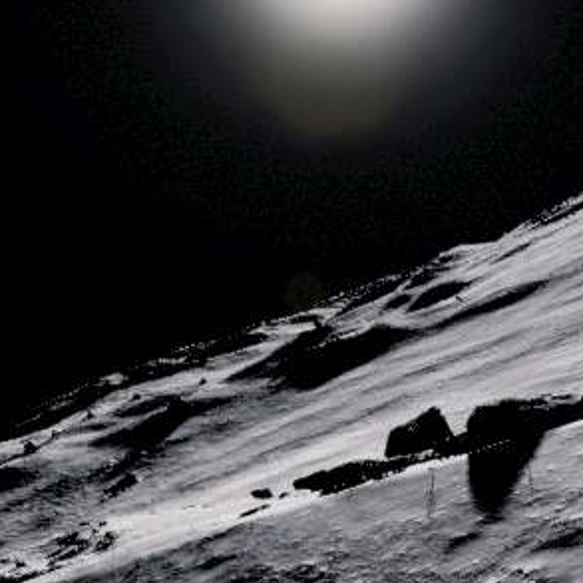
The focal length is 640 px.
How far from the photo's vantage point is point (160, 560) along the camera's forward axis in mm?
9731

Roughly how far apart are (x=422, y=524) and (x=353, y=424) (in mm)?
61266

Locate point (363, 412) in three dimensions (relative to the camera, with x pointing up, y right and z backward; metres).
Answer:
(-14.49, 8.25, -71.75)

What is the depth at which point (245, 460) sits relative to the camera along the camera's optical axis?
71.5m

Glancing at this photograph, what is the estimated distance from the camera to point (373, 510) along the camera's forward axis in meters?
7.92

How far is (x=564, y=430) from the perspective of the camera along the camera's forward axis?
7744 millimetres

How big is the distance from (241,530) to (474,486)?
385cm

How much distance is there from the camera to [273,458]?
6591 cm

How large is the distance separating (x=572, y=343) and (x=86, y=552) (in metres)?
51.7

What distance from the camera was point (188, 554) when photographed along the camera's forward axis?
9.38 meters

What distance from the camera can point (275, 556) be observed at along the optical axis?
25.8 feet

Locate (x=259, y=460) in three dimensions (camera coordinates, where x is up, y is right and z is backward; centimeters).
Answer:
(-1911, -349, -6807)

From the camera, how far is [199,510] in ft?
112

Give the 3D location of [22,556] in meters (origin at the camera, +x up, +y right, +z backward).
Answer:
(-16.07, -16.13, -36.20)

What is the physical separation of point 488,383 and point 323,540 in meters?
54.9

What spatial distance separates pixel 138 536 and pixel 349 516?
22.5 m

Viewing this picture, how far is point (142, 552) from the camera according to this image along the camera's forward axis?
11.0 meters
